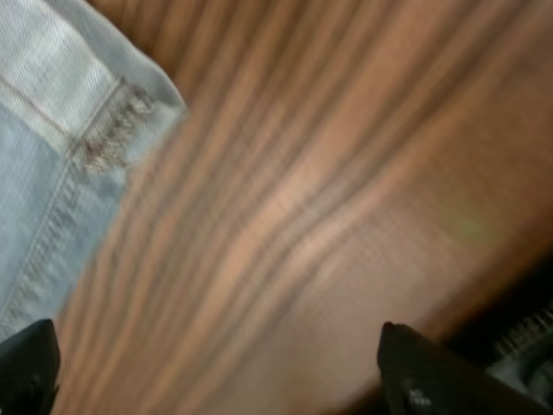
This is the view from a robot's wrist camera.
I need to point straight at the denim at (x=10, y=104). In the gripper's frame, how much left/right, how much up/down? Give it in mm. 65 left / 48 up
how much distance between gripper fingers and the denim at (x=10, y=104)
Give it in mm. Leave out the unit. 93
